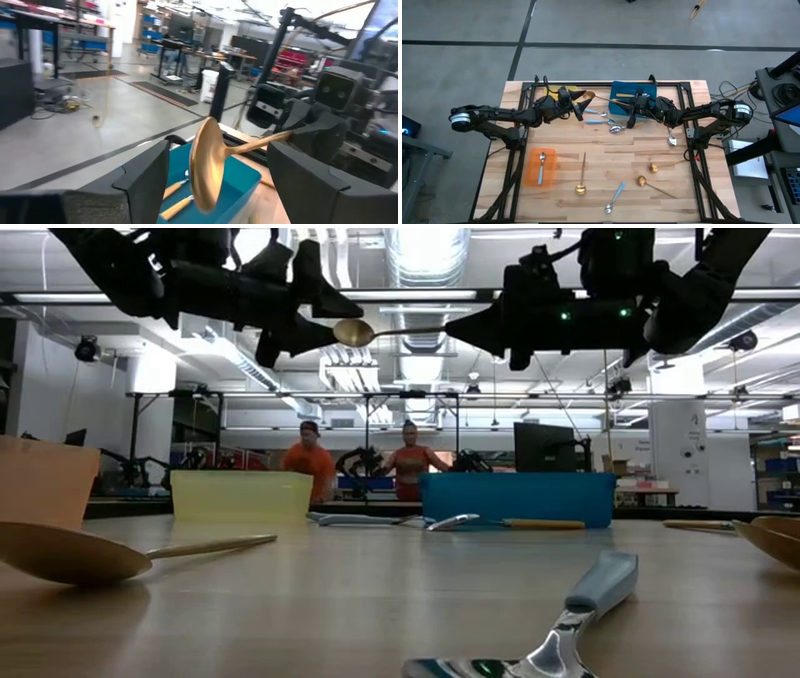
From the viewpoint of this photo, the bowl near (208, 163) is 11 centimetres away.
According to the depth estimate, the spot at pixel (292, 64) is 462 centimetres from the camera.
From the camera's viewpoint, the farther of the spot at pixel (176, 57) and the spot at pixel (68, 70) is the spot at pixel (176, 57).
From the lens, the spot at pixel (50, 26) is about 268 centimetres away.
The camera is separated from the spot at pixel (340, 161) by 24 centimetres.
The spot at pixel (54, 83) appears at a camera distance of 287 centimetres.
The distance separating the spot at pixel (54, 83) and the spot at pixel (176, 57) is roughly 280 centimetres.
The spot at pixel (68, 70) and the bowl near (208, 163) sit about 426 centimetres from each other.
